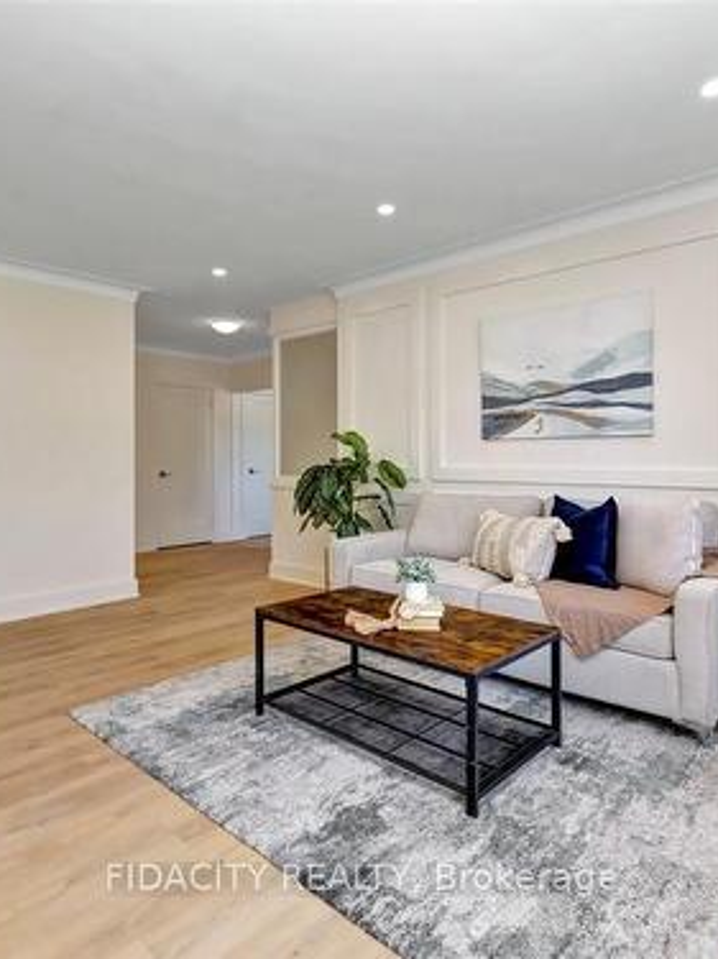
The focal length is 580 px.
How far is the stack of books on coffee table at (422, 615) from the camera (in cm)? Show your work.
Opposite edges: (394, 612), (444, 612)
True span ≈ 20.3 cm
Apparent span = 444 - 394 = 50 px
Distance from the camera = focal length · true span / apparent span = 580 · 20.3 / 50 = 235.5 cm
